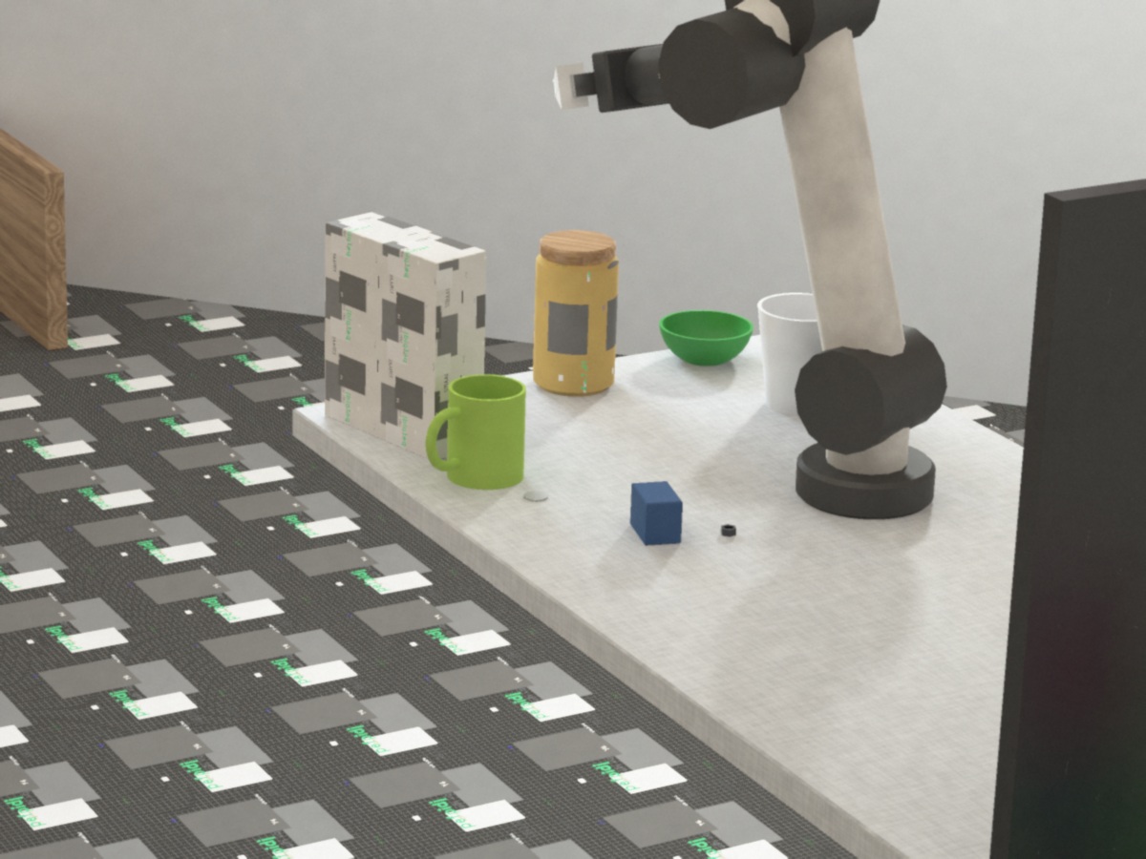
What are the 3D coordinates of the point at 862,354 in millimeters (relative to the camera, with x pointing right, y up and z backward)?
(259, 67, -2988)

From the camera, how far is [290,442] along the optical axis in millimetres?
5713

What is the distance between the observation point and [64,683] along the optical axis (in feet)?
15.658

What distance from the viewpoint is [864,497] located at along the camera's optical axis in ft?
9.879

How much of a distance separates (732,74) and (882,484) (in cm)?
40.0

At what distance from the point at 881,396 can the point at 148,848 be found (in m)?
1.670

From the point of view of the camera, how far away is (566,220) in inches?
241.72

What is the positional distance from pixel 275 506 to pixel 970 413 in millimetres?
1306

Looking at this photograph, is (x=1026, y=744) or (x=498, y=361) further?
(x=498, y=361)

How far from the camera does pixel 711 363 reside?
3.392 m

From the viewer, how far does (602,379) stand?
10.845 feet

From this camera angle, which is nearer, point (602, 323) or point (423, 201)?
point (602, 323)

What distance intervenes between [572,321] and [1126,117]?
8.889ft

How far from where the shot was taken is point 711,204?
19.838 ft

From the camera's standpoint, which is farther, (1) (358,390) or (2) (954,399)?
(2) (954,399)

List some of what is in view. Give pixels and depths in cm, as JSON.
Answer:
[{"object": "mug", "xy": [482, 432], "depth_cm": 304.3}, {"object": "block", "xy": [656, 513], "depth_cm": 293.8}]

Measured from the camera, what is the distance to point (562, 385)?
10.819 ft

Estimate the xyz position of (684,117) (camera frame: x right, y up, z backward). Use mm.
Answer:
(98, 274, -2939)
